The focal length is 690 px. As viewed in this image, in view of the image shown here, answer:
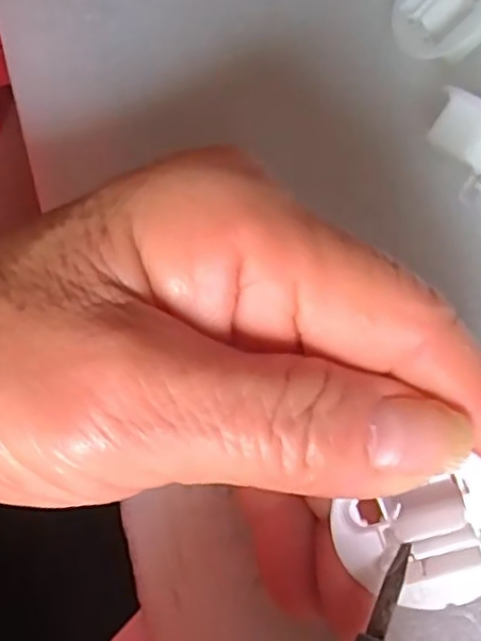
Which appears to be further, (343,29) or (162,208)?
(343,29)

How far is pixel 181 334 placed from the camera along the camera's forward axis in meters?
0.108

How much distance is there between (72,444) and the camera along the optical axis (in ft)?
0.326

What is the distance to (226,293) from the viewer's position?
11.1 cm

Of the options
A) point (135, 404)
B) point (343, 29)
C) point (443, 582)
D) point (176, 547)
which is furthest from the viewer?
point (343, 29)

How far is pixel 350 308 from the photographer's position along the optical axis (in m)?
0.113

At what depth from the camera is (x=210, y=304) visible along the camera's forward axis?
0.112m

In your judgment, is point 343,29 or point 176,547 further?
point 343,29

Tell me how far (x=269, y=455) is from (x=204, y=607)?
0.061 m

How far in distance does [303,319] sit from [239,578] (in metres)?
0.069

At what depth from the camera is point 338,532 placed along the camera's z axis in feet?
0.416

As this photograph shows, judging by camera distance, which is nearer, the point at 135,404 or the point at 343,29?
the point at 135,404

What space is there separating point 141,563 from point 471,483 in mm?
78

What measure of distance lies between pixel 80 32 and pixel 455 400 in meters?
0.177

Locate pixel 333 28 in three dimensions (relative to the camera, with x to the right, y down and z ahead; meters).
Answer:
(0.031, -0.096, 0.227)

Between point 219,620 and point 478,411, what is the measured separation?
74 mm

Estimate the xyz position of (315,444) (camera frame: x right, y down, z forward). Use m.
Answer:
(0.012, 0.020, 0.108)

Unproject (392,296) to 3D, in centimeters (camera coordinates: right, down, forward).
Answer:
(2.5, -0.4, 11.3)

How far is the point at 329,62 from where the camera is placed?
0.735ft

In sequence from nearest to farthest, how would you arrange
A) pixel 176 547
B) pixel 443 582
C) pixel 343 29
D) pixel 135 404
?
pixel 135 404 < pixel 443 582 < pixel 176 547 < pixel 343 29

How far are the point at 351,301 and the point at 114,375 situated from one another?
4.1 centimetres

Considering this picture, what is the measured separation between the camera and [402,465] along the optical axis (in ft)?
0.372

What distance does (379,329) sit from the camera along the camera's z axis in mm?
114
